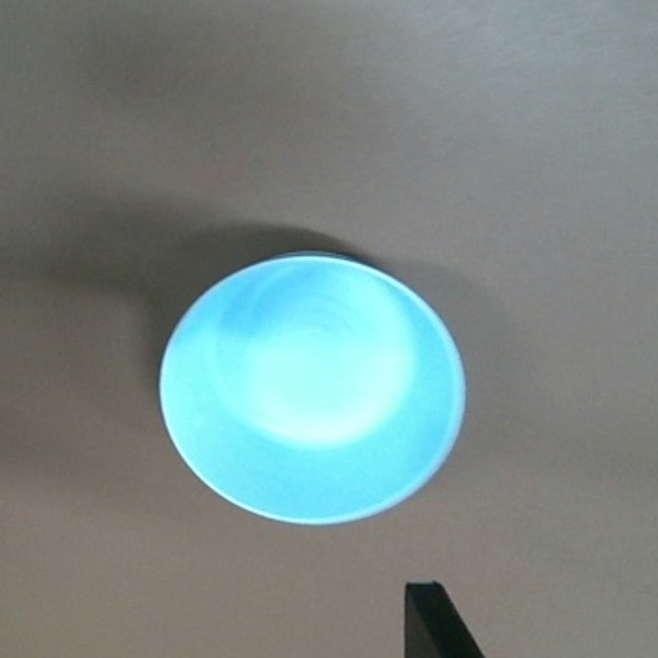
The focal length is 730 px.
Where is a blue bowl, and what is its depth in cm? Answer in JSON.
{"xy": [312, 381], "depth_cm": 33.0}
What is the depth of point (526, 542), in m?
0.354
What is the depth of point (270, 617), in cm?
39.1
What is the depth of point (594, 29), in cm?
26.8
